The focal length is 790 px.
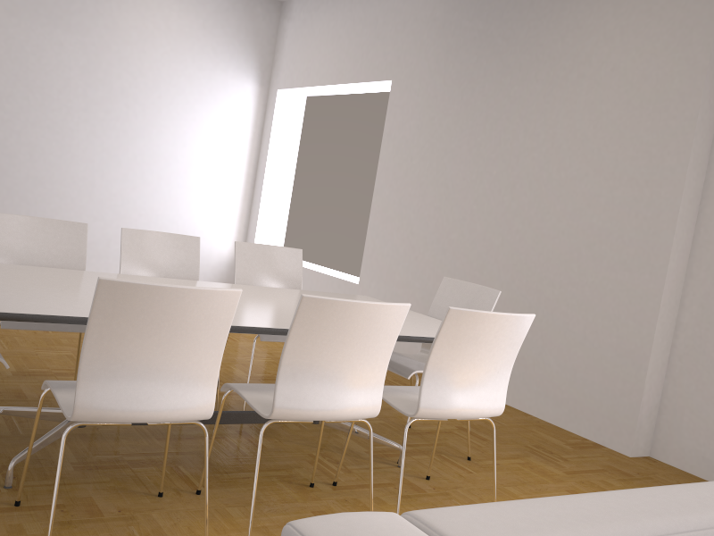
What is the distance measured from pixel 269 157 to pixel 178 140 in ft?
3.54

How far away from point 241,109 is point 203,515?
23.0ft

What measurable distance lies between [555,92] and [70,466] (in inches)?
163

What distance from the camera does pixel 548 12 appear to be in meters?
5.84

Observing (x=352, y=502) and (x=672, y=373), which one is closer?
(x=352, y=502)

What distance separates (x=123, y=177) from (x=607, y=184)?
548 cm

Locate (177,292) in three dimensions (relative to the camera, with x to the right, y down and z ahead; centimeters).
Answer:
(-56, 8, 242)

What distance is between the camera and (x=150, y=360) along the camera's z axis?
2494 mm

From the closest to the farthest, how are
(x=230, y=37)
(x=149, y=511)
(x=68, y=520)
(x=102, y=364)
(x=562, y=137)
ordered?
1. (x=102, y=364)
2. (x=68, y=520)
3. (x=149, y=511)
4. (x=562, y=137)
5. (x=230, y=37)

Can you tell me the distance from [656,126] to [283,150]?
208 inches

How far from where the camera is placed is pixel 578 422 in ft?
17.3

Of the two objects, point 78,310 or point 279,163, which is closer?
point 78,310

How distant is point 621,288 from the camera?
16.7 feet

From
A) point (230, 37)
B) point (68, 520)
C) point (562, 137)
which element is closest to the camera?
point (68, 520)

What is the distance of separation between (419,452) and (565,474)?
0.80 meters

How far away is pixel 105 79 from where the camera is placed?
27.7ft

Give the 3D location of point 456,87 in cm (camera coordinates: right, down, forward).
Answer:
(82, -149, 662)

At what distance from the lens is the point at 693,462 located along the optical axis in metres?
4.79

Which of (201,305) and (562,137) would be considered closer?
(201,305)

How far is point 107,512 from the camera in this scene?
288 centimetres

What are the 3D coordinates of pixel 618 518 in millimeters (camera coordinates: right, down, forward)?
(393, 376, 1206)

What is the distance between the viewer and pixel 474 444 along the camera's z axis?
4621 millimetres

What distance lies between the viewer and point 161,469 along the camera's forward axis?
3389 millimetres
